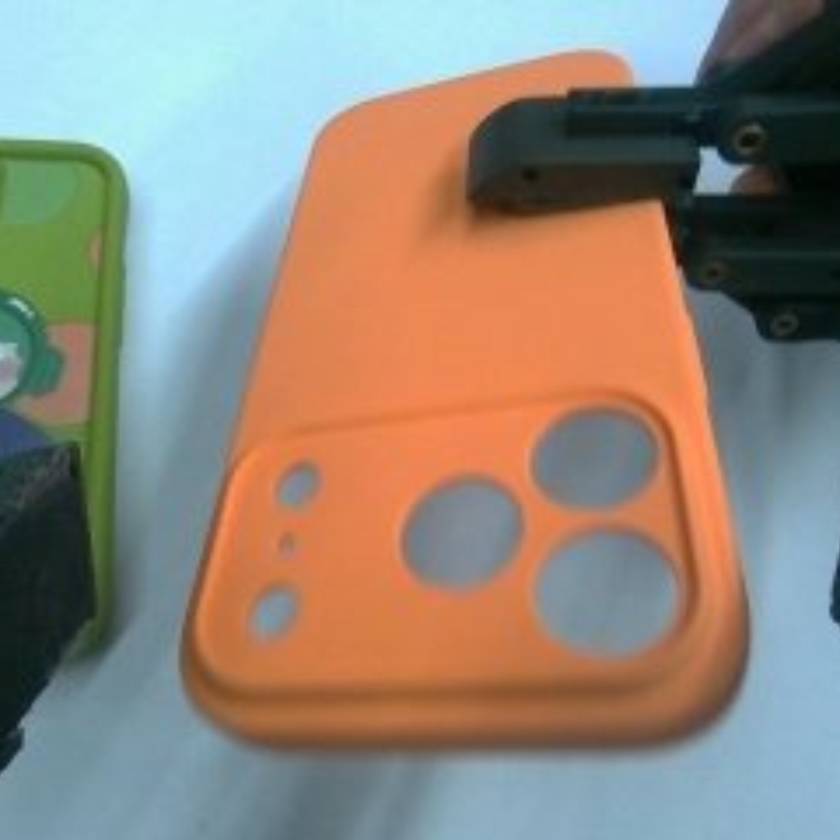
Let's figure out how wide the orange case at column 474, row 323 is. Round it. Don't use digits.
Seven centimetres.

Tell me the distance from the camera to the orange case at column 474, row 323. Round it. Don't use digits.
Thirteen centimetres.

